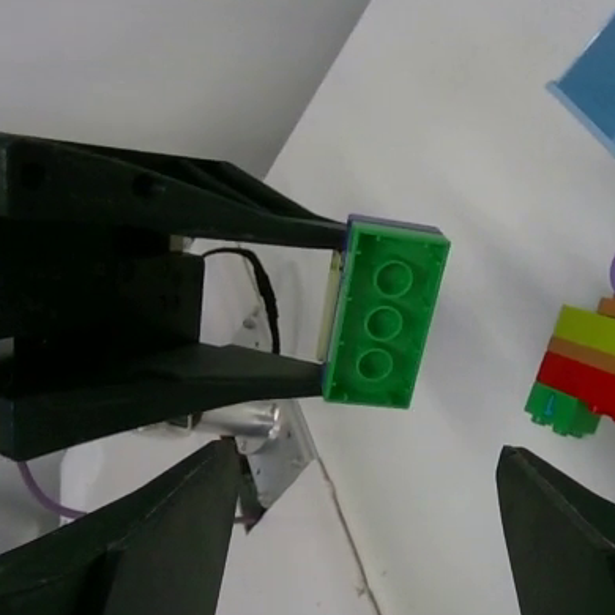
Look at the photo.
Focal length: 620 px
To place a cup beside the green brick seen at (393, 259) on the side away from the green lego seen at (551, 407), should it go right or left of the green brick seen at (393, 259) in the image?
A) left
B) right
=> A
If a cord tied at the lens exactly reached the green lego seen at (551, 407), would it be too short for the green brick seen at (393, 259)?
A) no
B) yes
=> A
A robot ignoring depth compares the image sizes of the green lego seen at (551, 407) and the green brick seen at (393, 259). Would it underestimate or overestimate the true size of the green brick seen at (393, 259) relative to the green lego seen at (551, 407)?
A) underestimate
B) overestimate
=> B
